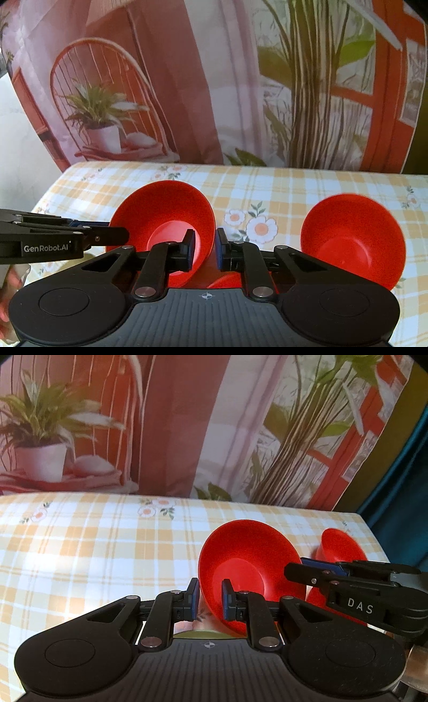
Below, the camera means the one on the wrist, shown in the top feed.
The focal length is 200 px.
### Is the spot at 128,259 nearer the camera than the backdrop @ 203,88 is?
Yes.

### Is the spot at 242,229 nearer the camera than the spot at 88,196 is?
Yes.

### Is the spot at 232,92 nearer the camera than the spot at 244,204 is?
No.

